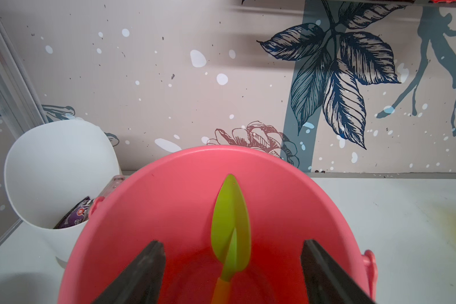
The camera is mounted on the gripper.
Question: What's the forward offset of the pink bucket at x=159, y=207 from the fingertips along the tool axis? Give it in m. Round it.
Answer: Something like 0.10 meters.

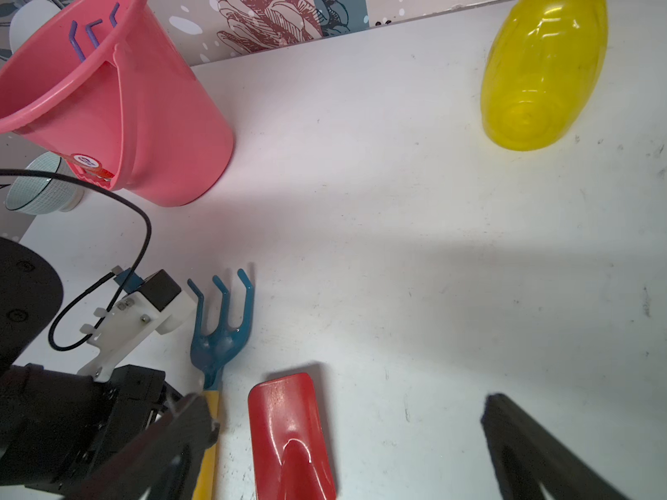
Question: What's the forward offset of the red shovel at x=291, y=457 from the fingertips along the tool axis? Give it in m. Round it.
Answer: Something like 0.07 meters.

